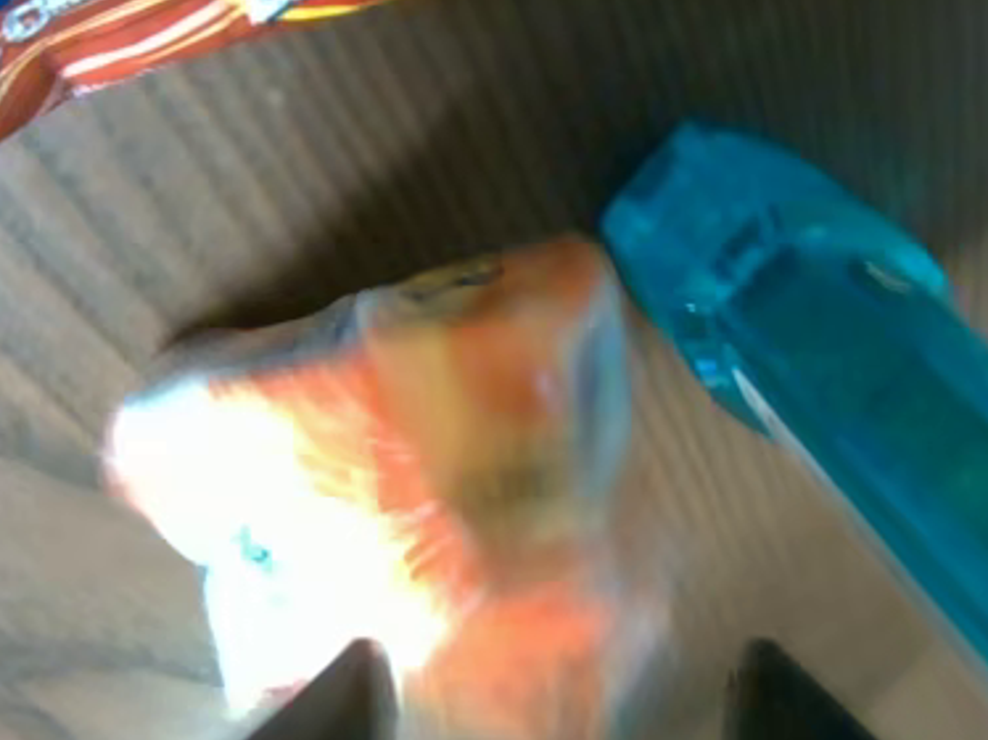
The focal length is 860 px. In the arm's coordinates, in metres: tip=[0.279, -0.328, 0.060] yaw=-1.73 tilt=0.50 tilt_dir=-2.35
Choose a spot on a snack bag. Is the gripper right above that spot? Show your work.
Snack bag: pixel (326, 416)
Where the gripper would land: (459, 504)
Gap right in the picture ≈ -0.013 m
Gap up in the picture ≈ 0.012 m
Picture right, in the arm's axes = (cos(yaw), sin(yaw)) = (cos(-1.73), sin(-1.73)) = (-0.159, -0.987)
Picture up, in the arm's axes = (-sin(yaw), cos(yaw)) = (0.987, -0.159)
Move = gap right × picture right + gap up × picture up = -0.013 × (-0.159, -0.987) + 0.012 × (0.987, -0.159) = (0.014, 0.011) m
Target = tip + move = (0.279, -0.328) + (0.014, 0.011) = (0.293, -0.317) m
Length of the move = √(0.014² + 0.011²) = 0.018 m
Lined up (within 0.02 m)? 0.018 < 0.02, so yes
